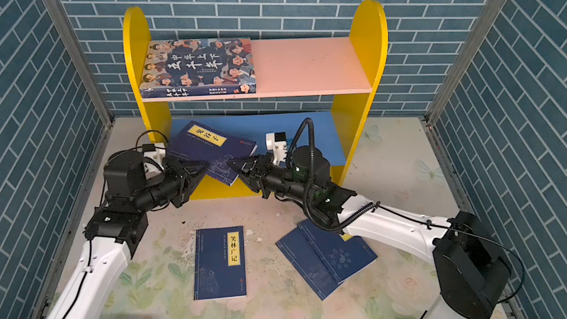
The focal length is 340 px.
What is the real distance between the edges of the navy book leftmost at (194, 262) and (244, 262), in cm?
13.2
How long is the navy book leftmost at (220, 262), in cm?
19.0
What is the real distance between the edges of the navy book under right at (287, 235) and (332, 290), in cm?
18.0
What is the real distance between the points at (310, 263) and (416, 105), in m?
0.74
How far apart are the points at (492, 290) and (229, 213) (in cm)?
66.5
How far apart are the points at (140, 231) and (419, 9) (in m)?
0.94
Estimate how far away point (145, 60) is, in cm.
74.8
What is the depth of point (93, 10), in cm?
97.3
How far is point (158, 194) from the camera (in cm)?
65.1
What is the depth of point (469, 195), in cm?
107.9
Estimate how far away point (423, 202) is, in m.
1.03
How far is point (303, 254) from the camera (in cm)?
90.5
